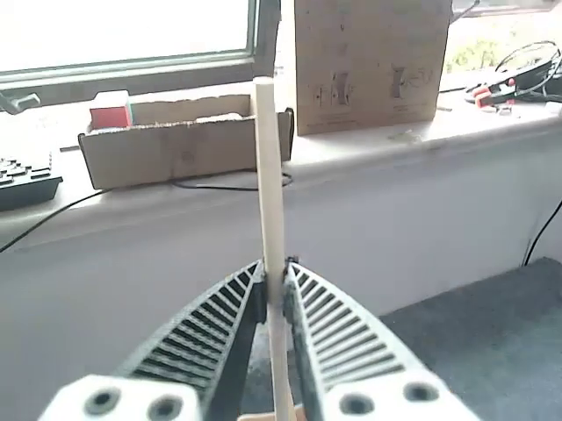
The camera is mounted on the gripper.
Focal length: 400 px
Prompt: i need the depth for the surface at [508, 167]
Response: It's roughly 56.5 centimetres from the lens.

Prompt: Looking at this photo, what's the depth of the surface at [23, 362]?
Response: It's roughly 39.7 centimetres from the lens.

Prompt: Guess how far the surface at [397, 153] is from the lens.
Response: Close to 44.4 centimetres.

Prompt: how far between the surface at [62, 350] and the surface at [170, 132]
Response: It's about 25.8 centimetres.

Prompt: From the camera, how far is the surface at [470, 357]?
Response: Its depth is about 51.5 centimetres.

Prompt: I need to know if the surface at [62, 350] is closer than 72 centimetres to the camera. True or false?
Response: true

